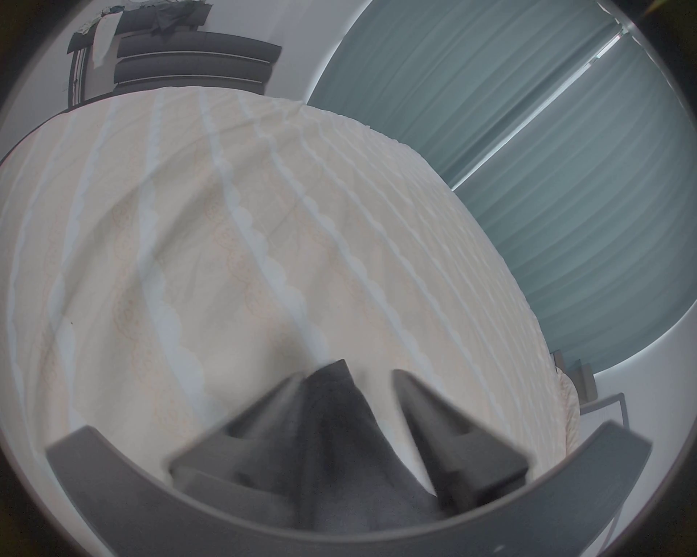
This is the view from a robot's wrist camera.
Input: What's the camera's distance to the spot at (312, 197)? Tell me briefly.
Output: Along the camera's viewing axis, the spot at (312, 197) is 0.196 meters out.
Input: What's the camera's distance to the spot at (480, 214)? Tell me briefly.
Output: Along the camera's viewing axis, the spot at (480, 214) is 0.989 meters out.
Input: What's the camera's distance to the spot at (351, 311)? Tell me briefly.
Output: Along the camera's viewing axis, the spot at (351, 311) is 0.149 meters out.
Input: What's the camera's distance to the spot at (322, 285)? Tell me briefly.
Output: Along the camera's viewing axis, the spot at (322, 285) is 0.147 meters out.
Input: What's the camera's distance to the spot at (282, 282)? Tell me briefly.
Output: Along the camera's viewing axis, the spot at (282, 282) is 0.130 meters out.
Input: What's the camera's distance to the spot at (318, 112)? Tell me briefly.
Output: Along the camera's viewing axis, the spot at (318, 112) is 0.372 meters out.
